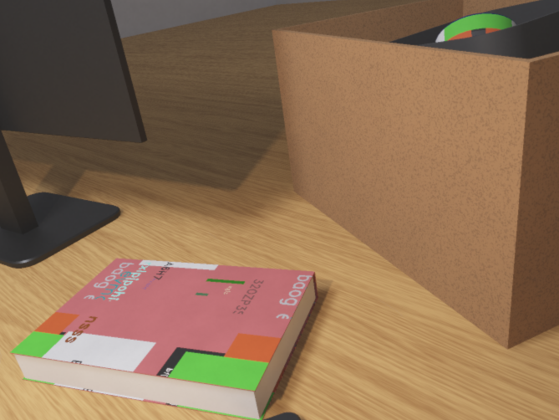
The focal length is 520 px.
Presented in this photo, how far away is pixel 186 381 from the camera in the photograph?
14.83 inches

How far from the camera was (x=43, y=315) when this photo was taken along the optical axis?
1.765ft

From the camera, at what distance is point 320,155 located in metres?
0.62

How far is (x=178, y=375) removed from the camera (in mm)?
382

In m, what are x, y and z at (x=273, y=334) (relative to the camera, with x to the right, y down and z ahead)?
(-0.005, 0.099, 0.410)

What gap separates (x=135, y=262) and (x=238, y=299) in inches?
5.88

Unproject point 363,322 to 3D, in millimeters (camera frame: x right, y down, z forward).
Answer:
(75, 100, 455)

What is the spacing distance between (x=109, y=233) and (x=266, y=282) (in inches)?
12.28

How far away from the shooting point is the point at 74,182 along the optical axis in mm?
910

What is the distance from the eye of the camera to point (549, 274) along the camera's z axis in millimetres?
389

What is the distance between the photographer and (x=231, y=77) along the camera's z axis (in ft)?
5.30

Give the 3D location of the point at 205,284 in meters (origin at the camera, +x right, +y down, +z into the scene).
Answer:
(-0.071, 0.071, 0.491)

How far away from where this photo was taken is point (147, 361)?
15.78 inches

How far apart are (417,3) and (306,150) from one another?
0.860 ft

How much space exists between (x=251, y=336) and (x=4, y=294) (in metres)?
0.34

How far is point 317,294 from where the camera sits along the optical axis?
1.626ft

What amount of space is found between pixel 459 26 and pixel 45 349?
49.3 cm

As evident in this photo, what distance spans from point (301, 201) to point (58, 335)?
0.36 metres
